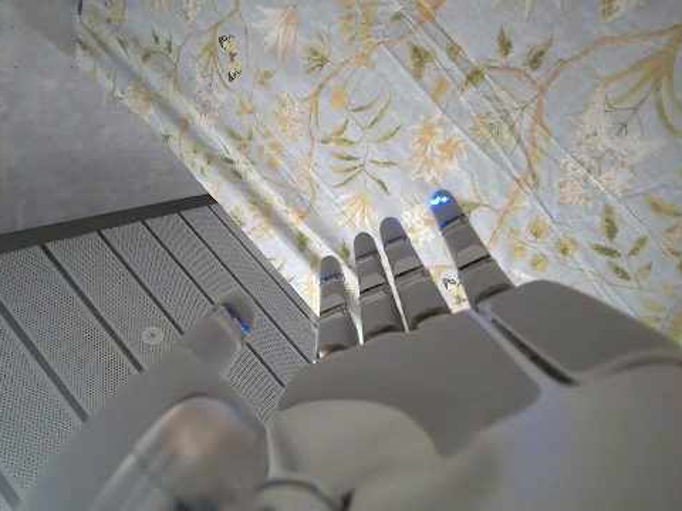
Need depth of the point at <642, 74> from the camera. 421 millimetres.
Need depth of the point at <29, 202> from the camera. 1205 millimetres.
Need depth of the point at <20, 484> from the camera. 856 millimetres.
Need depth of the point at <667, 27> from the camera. 401 millimetres.
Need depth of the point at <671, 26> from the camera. 399 millimetres.
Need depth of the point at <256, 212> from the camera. 793 millimetres.
